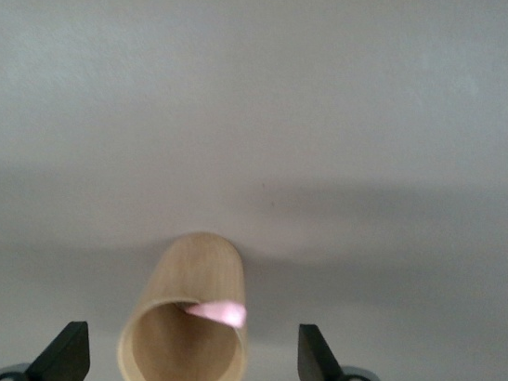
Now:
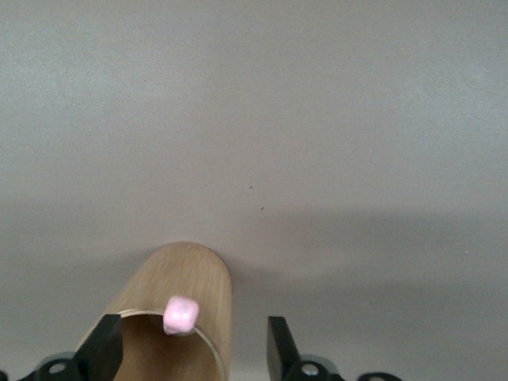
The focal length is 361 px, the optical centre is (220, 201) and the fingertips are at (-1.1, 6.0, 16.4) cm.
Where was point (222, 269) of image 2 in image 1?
[236, 256]
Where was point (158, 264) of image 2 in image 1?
[183, 254]
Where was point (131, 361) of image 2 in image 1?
[159, 335]
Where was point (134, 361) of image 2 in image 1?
[161, 335]
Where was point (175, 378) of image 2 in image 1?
[197, 351]
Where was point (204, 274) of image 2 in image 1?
[224, 264]
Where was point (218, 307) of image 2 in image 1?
[237, 294]
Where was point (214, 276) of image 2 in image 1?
[232, 265]
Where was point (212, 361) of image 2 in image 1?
[230, 340]
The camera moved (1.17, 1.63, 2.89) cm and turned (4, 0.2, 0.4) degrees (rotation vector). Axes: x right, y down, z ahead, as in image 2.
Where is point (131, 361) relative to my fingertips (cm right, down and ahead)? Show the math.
Match in image 1: (159, 335)
Lens distortion: small
With the camera's turn undone = (159, 335) rotated by (-4, -0.2, -0.4) degrees = (157, 365)
Disparity in x = 157 - 131 = 26 px
Pixels from centre = 157 - 220 = -63 px
Depth = (focal length · move right - pixels from centre · move ahead) / disparity = (361 · 1.17 - (-63) · 2.89) / 26 = (422.37 - (-182.07)) / 26 = 604.44 / 26 = 23.2 cm
Right of the camera = (x - centre x) · depth / focal length = (131 - 220) · 23.2 / 361 = -5.7 cm
Down from the camera = (y - centre y) · depth / focal length = (361 - 201) · 23.2 / 361 = 10.3 cm
Offset = (right, down, depth) - fingertips = (-5.7, 10.3, 23.2) - (-1.1, 6.0, 16.4) = (-4.6, 4.3, 6.8) cm
Between the fingers? no
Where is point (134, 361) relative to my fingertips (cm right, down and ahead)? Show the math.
Match in image 1: (161, 335)
Lens distortion: small
With the camera's turn undone = (161, 335) rotated by (-4, -0.2, -0.4) degrees = (159, 365)
Disparity in x = 159 - 134 = 25 px
Pixels from centre = 159 - 220 = -61 px
Depth = (focal length · move right - pixels from centre · move ahead) / disparity = (361 · 1.17 - (-61) · 2.89) / 25 = (422.37 - (-176.29)) / 25 = 598.66 / 25 = 23.9 cm
Right of the camera ≈ -5.8 cm
Down from the camera ≈ 10.7 cm
Offset = (right, down, depth) - fingertips = (-5.8, 10.7, 23.9) - (-1.1, 6.0, 16.4) = (-4.7, 4.7, 7.5) cm
Between the fingers? no
